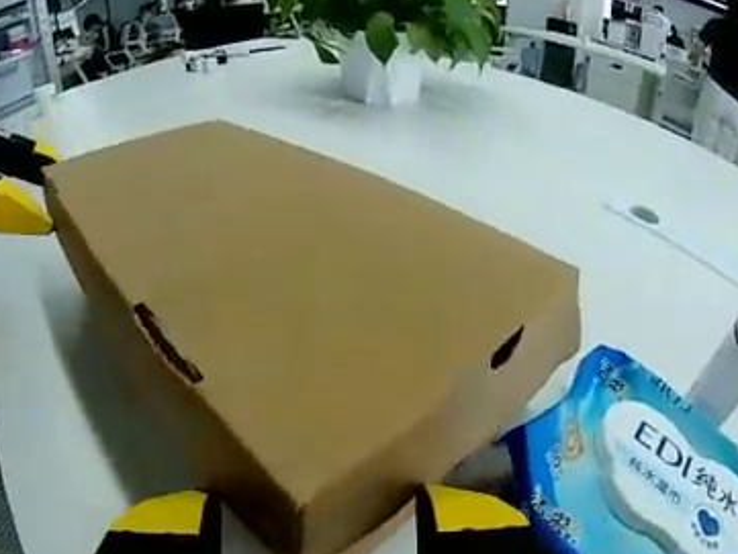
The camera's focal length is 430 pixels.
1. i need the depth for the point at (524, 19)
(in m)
4.40 metres
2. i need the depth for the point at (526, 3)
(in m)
4.29 metres
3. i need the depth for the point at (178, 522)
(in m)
0.08 metres
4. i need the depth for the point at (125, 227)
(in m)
0.16 metres
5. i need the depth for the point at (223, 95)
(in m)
0.78 metres
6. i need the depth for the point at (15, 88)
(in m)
1.42 metres
